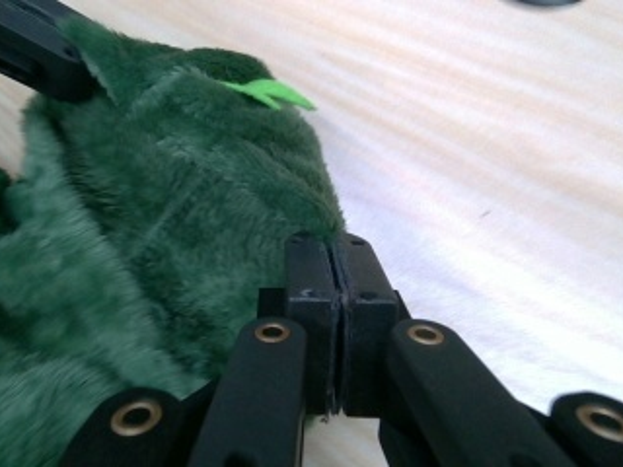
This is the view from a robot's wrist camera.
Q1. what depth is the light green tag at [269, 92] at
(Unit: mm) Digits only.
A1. 131

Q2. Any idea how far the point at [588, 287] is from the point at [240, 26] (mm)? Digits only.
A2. 196

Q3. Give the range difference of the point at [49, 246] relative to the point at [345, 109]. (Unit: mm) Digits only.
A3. -47

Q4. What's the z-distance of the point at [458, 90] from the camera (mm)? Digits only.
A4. 188

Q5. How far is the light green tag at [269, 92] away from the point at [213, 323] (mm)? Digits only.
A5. 73

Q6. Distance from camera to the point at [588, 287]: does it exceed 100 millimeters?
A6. yes

